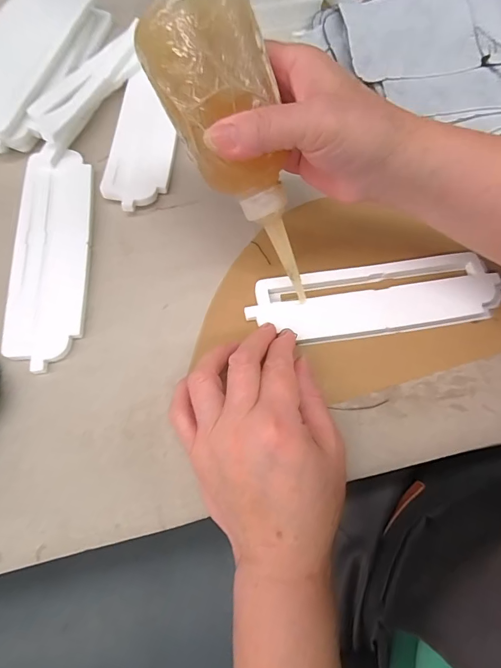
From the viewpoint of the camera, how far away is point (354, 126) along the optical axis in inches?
7.64

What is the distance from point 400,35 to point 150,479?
15.63 inches

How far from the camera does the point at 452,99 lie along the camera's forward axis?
0.307 metres

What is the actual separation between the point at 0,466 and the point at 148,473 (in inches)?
3.59

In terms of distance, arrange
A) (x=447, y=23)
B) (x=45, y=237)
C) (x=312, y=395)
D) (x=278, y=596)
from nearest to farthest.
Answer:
(x=278, y=596) < (x=312, y=395) < (x=45, y=237) < (x=447, y=23)

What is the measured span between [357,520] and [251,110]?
0.364 metres

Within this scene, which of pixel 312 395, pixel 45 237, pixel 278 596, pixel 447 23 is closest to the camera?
pixel 278 596

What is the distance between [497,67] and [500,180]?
171 millimetres

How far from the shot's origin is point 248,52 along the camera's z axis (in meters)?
0.193

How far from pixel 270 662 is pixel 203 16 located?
0.317m

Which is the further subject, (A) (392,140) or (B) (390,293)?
(B) (390,293)

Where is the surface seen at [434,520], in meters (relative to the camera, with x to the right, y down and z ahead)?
(0.162, 0.164, 0.334)

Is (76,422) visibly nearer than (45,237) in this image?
Yes

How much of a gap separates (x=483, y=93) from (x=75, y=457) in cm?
40.9

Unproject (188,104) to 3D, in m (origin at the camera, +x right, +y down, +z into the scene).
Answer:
(-0.033, -0.122, 0.198)

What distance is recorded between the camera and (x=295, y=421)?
7.92 inches

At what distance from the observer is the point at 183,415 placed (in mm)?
223

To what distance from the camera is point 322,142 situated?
0.646 feet

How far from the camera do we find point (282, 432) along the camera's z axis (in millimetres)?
195

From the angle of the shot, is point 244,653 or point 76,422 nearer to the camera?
point 244,653

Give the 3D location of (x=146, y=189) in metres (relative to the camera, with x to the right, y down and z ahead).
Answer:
(-0.084, -0.117, 0.302)

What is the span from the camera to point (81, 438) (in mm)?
244

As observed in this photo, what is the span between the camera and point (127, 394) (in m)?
0.255
